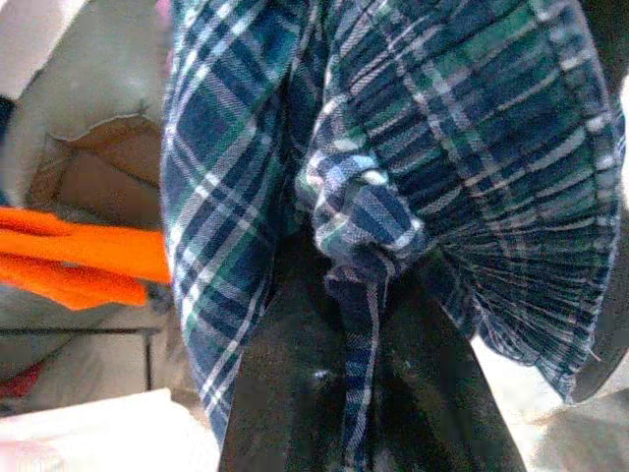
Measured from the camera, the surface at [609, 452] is 54.6 cm away.
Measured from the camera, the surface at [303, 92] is 7.5 cm away.
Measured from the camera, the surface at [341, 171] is 6.2 cm away.
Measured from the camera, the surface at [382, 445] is 6.4 cm away.
